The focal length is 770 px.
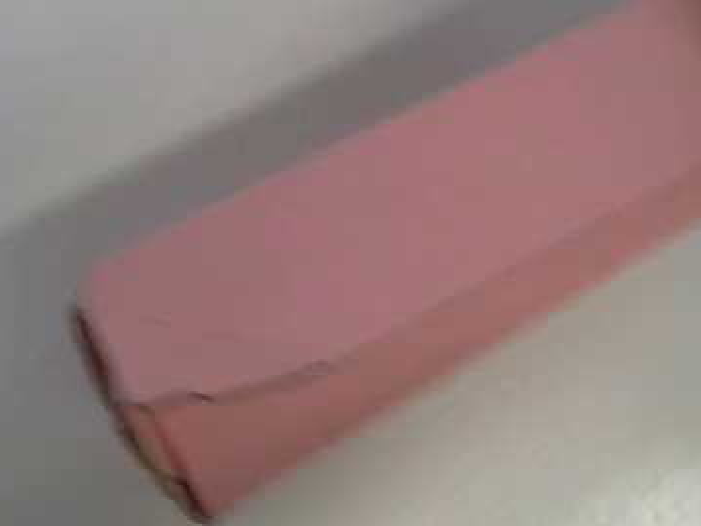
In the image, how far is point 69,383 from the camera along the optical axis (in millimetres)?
216

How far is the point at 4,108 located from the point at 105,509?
124mm

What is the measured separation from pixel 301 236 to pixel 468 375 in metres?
0.113

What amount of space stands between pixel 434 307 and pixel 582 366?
121 mm

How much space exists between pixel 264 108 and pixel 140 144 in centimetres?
4.0

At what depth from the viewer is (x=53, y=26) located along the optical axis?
0.245 metres

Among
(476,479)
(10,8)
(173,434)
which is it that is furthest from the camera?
(10,8)

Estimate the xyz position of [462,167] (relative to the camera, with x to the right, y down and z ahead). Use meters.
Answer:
(0.020, -0.017, 0.140)

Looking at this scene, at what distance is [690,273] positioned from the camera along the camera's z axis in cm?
24.6

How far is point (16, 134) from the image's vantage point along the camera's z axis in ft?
0.769

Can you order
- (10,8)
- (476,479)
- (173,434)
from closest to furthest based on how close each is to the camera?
1. (173,434)
2. (476,479)
3. (10,8)

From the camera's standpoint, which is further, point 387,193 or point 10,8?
point 10,8

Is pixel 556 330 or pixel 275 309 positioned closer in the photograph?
pixel 275 309

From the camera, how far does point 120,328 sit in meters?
0.124

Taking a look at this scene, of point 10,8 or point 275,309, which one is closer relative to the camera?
point 275,309

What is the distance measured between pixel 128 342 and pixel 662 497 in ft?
0.569

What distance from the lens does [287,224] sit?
133 millimetres

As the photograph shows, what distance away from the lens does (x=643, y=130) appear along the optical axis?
0.474 feet

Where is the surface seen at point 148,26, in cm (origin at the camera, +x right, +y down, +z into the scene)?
(-6.5, -7.6, 24.9)

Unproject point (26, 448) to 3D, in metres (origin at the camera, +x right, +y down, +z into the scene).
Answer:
(-0.089, 0.051, 0.211)

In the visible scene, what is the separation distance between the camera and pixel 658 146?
5.66 inches

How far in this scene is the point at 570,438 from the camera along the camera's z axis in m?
0.227

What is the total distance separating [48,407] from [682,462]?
0.611 ft
